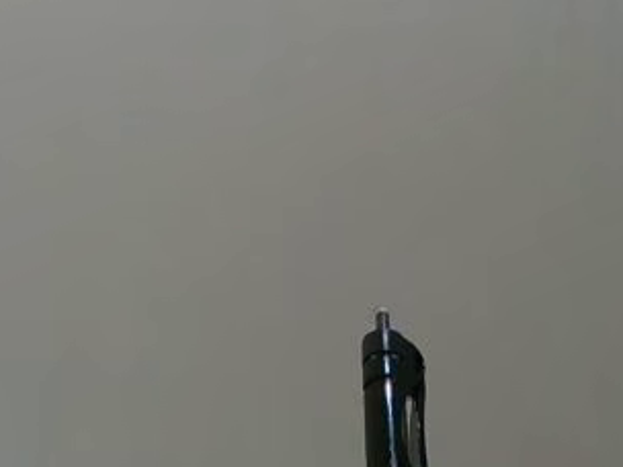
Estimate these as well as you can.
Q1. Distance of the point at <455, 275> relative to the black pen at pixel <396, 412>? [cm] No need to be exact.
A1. 18 centimetres.

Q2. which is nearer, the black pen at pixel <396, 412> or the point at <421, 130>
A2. The black pen at pixel <396, 412>.

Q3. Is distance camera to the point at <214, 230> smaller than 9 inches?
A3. No.

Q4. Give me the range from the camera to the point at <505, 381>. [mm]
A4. 322 millimetres.

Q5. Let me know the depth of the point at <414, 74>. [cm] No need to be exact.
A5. 35 centimetres.

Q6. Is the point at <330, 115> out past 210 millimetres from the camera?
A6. Yes.

